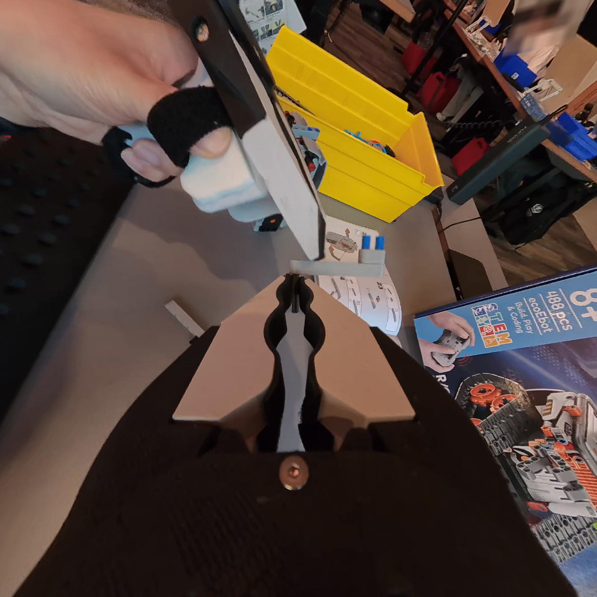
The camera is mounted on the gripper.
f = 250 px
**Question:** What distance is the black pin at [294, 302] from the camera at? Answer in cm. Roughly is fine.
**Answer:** 14

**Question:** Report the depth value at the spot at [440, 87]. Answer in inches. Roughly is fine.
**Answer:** 114

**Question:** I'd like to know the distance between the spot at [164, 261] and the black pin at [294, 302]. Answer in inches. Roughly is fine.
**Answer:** 7

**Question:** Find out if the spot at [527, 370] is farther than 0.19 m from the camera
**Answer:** Yes.

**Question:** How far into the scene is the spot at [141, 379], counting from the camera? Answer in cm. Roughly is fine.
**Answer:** 21

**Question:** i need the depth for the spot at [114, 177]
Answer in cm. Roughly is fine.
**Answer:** 25

